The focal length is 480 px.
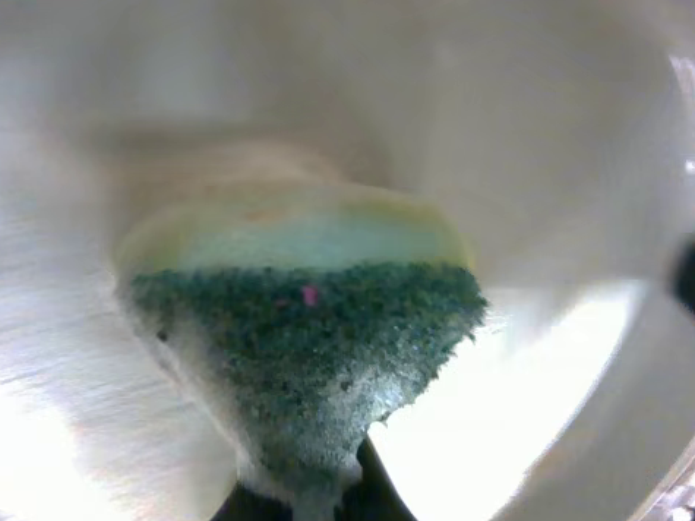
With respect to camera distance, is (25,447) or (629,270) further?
(629,270)

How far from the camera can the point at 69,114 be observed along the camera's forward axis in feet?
0.20

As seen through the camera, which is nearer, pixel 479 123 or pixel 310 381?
pixel 310 381

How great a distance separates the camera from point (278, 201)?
0.07 m

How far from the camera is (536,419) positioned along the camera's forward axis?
130 mm

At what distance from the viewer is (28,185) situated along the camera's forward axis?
61mm

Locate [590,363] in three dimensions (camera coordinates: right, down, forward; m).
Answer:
(0.065, 0.028, 0.131)

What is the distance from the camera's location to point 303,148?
7.5 centimetres

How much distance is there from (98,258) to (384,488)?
0.171 ft

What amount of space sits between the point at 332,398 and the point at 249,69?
0.05 meters

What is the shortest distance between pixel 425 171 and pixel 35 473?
8.8 centimetres

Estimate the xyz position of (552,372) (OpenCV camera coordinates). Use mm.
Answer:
(53, 29, 125)

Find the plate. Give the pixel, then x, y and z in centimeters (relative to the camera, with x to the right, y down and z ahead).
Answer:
[27, 218], at (-4.4, -0.6, 6.2)

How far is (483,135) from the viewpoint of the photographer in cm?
8.9

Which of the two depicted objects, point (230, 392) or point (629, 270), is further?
point (629, 270)

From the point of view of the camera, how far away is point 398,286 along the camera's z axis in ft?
0.23

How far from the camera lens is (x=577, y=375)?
13.0 cm
